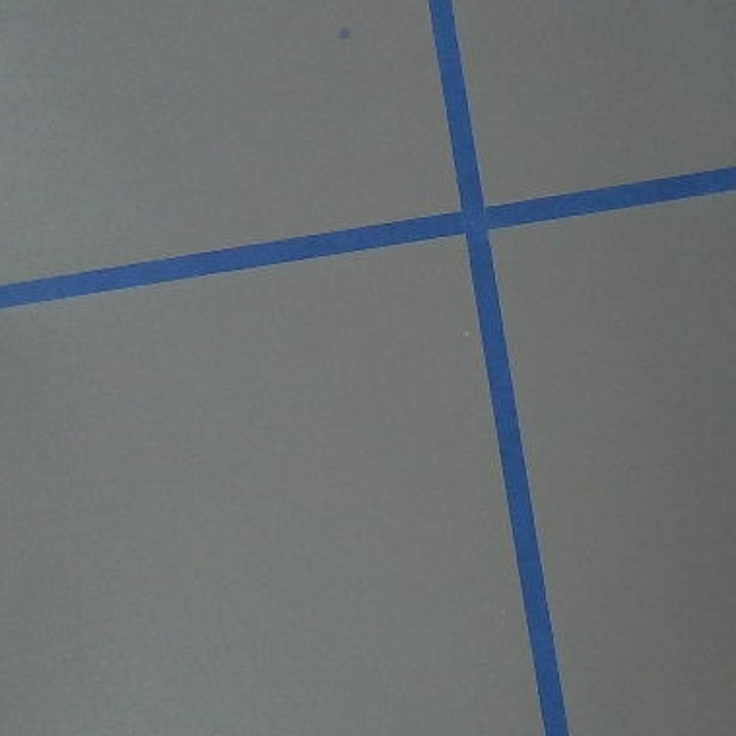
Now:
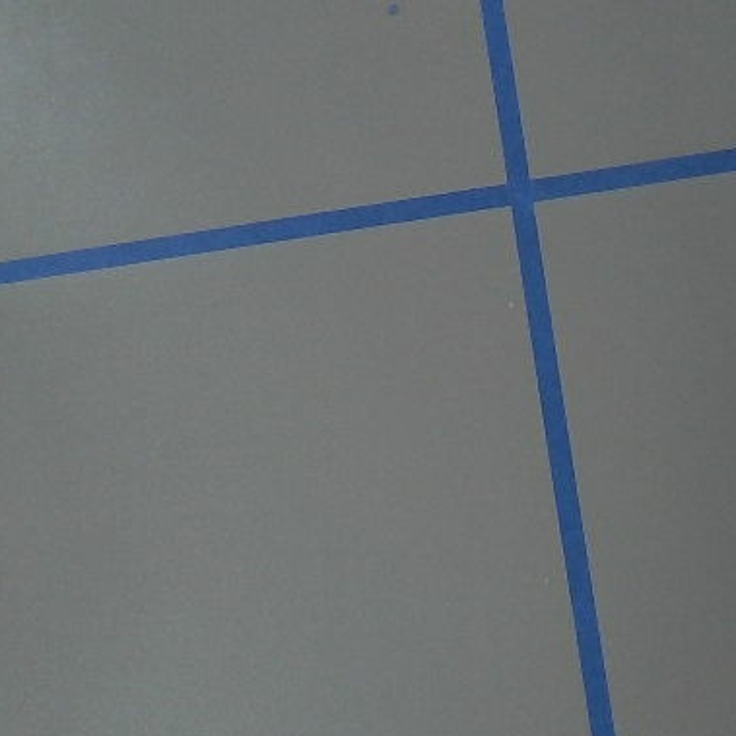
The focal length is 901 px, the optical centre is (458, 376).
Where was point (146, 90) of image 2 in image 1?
[92, 118]
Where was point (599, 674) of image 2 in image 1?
[557, 705]
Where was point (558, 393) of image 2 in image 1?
[514, 423]
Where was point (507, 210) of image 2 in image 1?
[462, 238]
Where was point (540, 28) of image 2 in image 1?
[493, 53]
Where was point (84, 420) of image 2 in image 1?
[34, 455]
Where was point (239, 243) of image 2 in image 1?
[190, 274]
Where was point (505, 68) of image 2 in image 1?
[458, 95]
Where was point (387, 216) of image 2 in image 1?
[340, 245]
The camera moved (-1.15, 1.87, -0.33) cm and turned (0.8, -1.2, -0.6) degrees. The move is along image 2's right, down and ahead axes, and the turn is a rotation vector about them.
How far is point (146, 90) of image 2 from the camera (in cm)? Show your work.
Match in image 1: (92, 118)
Lens distortion: small
Without the rotation = (92, 118) rotated by (-0.8, 1.2, 0.6) degrees = (118, 130)
Disparity in y = 130 − 90 = 40 px
Pixels from centre = 130 − 376 = -246 px
Depth = (focal length × move down − pixels from centre × move ahead) ÷ disparity = (901 × 1.87 − (-246) × (-0.33)) ÷ 40 = (1684.87 − 81.18) ÷ 40 = 1603.69 ÷ 40 = 40.1 cm
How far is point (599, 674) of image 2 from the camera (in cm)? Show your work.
Match in image 1: (557, 705)
Lens distortion: small
Without the rotation = (557, 705) rotated by (-0.8, 1.2, 0.6) degrees = (573, 721)
Disparity in y = 721 − 674 = 47 px
Pixels from centre = 721 − 376 = 345 px
Depth = (focal length × move down − pixels from centre × move ahead) ÷ disparity = (901 × 1.87 − 345 × (-0.33)) ÷ 47 = (1684.87 − (-113.85)) ÷ 47 = 1798.72 ÷ 47 = 38.3 cm
